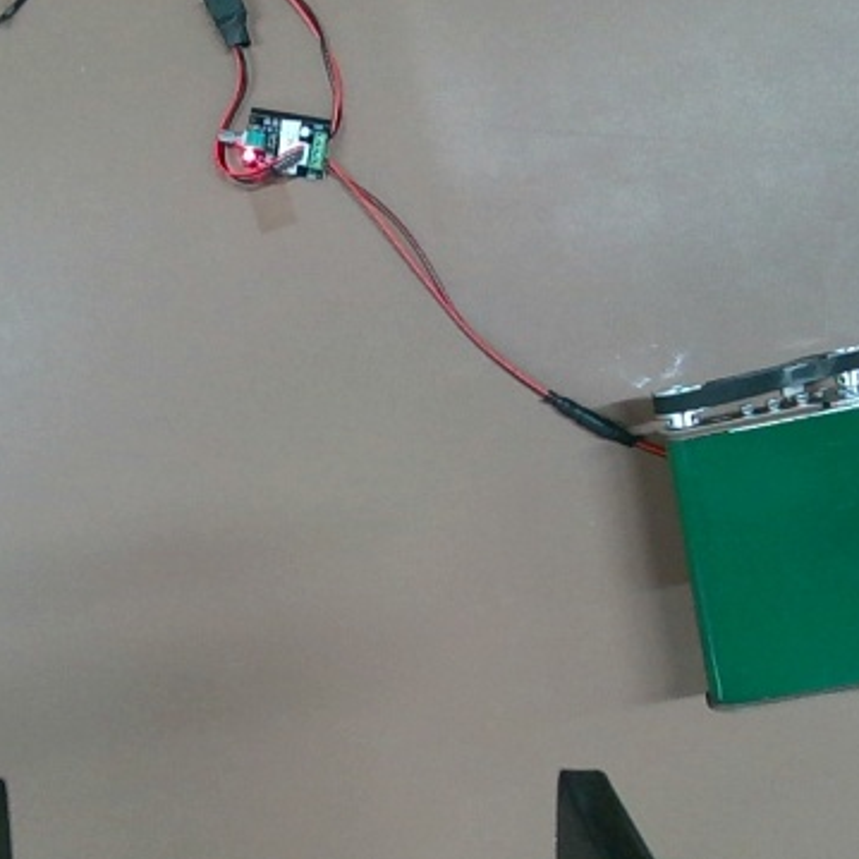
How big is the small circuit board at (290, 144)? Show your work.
True size ≈ 5.0 cm
Endpoints: (242, 137), (325, 150)
Size in pixels = √((325 − 242)² + (150 − 137)²) = 84 px
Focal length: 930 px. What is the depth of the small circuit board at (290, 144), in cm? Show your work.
Depth = focal length × true size / size in pixels = 930 × 5.0 / 84 = 55.4 cm
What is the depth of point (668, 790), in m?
0.58
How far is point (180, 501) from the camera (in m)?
0.59
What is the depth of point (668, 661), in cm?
57.2
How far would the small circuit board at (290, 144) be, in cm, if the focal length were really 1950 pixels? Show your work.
Depth = focal length × true size / size in pixels = 1950 × 5.0 / 84 = 116.1 cm
